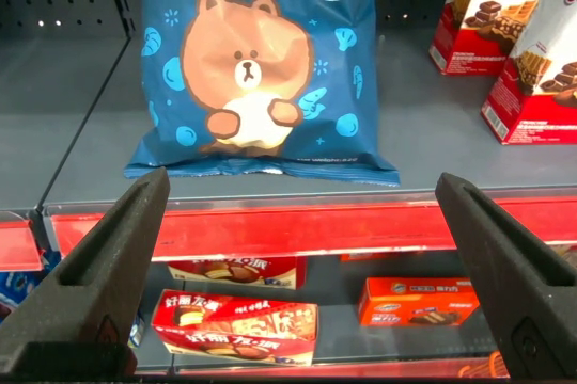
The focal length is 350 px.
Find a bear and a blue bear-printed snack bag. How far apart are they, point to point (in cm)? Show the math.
Bear: pixel (247, 59), depth ≈ 22.5 cm
Blue bear-printed snack bag: pixel (259, 76), depth ≈ 23.0 cm
Offset across the image ≈ 1.2 cm
Depth offset = 23.0 - 22.5 = 0.5 cm
Straight-line distance = √(offset across the image² + depth offset²) = √(1.2² + 0.5²) = 1.3 cm
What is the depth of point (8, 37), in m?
0.45
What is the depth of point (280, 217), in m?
0.27
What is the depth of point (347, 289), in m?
0.66
